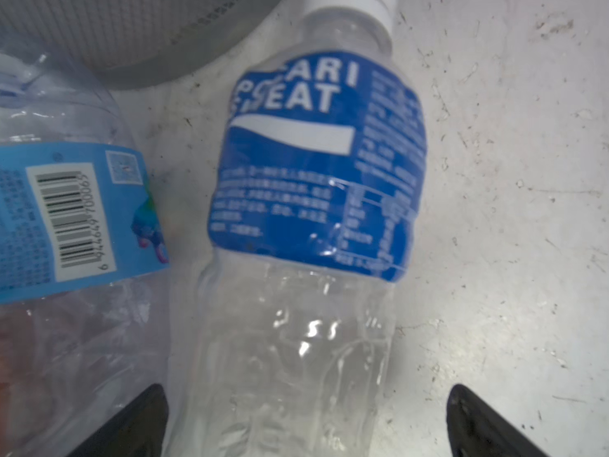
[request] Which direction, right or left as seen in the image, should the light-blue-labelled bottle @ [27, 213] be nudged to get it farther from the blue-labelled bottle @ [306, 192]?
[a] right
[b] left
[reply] b
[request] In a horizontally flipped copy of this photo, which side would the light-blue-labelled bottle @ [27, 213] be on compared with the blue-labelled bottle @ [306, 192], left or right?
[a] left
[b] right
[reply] b
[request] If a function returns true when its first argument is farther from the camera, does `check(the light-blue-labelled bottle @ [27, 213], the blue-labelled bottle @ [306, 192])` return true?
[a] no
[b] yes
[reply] b
